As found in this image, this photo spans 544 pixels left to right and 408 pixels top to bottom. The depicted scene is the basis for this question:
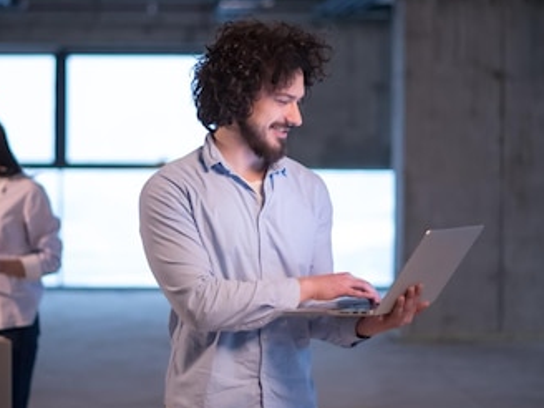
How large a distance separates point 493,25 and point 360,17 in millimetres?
3467

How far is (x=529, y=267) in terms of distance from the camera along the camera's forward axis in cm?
885

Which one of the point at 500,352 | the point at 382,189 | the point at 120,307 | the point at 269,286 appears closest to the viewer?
the point at 269,286

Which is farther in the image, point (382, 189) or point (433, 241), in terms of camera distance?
point (382, 189)

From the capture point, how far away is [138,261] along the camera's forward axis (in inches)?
489

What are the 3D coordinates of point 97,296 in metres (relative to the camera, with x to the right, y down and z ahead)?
(-1.64, 0.87, 11.47)

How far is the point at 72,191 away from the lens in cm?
1220

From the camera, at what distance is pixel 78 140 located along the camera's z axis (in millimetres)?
12167

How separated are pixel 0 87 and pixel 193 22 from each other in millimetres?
2053

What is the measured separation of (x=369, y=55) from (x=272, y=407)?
403 inches

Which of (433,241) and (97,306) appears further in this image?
(97,306)

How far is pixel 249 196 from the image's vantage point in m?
2.36

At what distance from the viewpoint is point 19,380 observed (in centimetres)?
392

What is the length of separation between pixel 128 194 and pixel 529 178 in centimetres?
478

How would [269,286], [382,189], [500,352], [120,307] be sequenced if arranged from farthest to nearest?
1. [382,189]
2. [120,307]
3. [500,352]
4. [269,286]

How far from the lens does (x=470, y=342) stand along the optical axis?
28.8 ft

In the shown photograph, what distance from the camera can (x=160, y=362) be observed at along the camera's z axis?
7870 millimetres

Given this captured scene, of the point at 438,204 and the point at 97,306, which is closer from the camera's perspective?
the point at 438,204

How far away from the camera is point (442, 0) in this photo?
874cm

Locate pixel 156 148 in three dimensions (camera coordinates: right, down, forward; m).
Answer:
(-1.17, -0.56, 12.39)

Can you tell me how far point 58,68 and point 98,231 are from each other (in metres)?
1.70

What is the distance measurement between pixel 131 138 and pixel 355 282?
33.4 feet

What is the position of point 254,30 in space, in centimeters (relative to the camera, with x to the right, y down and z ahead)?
(-3, -33, 232)
